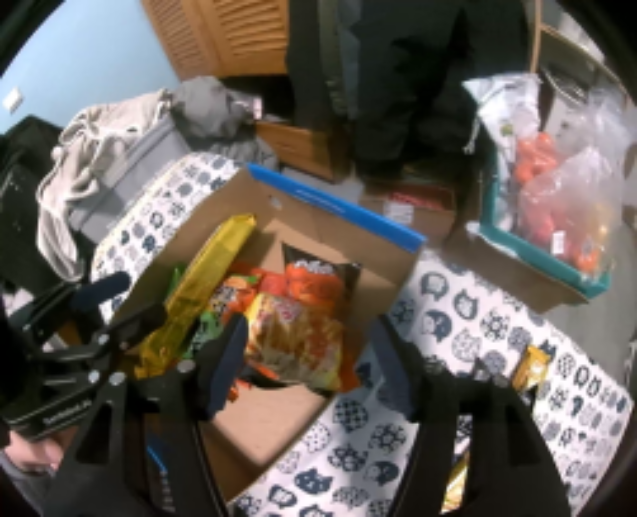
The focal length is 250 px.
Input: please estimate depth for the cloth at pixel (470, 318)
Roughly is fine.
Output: 9 inches.
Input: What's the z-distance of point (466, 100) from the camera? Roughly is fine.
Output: 12 inches.
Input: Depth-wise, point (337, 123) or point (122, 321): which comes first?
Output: Point (122, 321).
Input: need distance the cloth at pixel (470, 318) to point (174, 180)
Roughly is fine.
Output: 23 inches.
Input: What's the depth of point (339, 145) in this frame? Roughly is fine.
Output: 29 inches.
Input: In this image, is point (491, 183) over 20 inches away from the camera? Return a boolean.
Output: False
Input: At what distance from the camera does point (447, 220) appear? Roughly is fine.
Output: 22 inches.
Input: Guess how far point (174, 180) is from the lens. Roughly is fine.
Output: 18 inches.
